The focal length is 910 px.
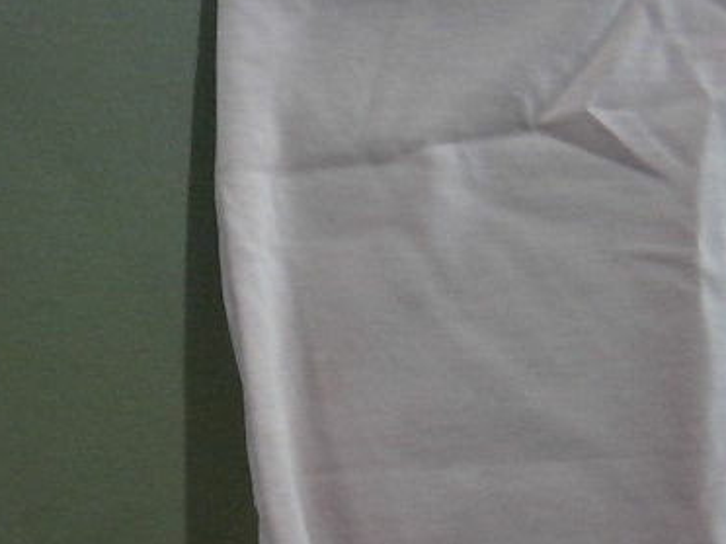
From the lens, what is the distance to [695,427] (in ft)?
0.65

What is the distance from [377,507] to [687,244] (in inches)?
3.38

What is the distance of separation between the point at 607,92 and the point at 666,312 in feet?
0.16

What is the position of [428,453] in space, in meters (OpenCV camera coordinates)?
(0.013, 0.037, 0.185)

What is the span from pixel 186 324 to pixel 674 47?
0.12 meters

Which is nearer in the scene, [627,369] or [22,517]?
[22,517]

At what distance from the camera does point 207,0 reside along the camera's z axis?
0.601 ft

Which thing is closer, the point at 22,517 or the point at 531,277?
the point at 22,517

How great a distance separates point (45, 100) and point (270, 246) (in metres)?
0.05

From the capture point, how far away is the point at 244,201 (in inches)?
7.16

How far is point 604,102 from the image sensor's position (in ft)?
0.66

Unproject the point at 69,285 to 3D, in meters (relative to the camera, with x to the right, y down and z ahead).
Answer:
(-0.057, 0.003, 0.171)

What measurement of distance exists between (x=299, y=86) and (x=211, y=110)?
0.062ft

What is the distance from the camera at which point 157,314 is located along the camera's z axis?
0.570ft

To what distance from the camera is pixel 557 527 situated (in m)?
0.19

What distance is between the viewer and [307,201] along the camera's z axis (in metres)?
0.19

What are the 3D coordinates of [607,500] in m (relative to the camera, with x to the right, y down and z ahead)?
(0.050, 0.047, 0.192)

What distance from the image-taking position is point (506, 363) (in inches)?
7.52

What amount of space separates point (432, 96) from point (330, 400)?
66 mm

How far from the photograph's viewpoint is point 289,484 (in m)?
0.18
